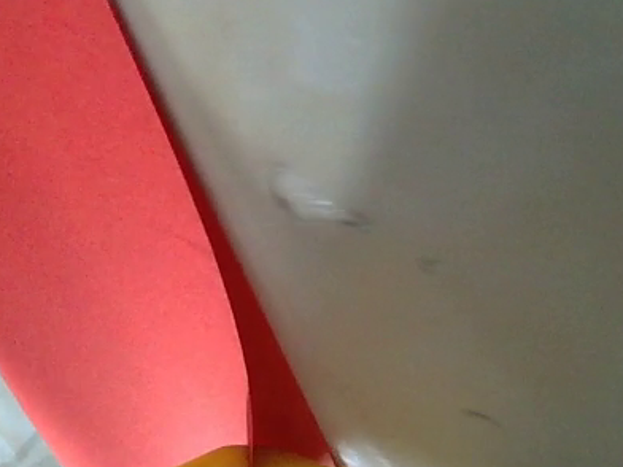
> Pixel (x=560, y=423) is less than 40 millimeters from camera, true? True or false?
False
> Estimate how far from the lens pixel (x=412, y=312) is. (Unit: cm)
6.5
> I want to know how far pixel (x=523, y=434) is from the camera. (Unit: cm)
6.3
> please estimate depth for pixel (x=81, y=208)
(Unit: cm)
9.4
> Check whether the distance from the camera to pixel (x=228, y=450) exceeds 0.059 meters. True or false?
True
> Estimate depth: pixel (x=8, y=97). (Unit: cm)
9.0
